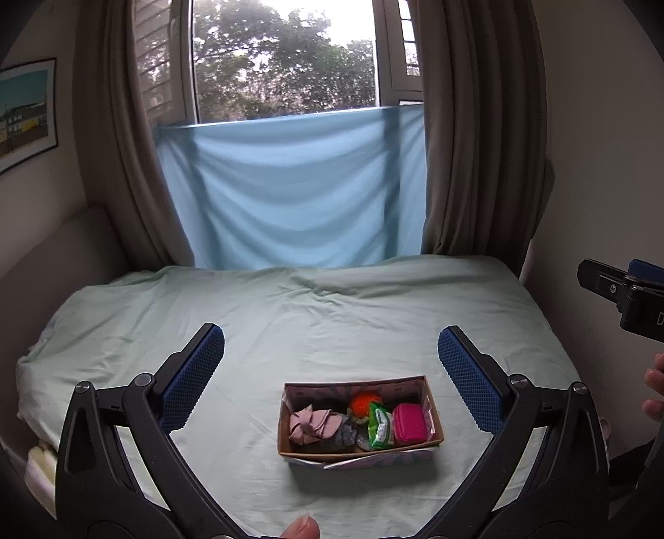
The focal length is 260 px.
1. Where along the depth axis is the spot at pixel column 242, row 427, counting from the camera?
Approximately 47.8cm.
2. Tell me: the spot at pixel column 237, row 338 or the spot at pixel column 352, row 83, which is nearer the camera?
The spot at pixel column 237, row 338 is nearer.
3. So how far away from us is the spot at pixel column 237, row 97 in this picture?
Approximately 90.7cm.
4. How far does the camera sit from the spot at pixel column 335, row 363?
64.2cm from the camera.
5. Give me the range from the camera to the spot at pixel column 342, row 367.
I'd say 62.8cm.
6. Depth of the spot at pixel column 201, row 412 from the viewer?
50.2cm.
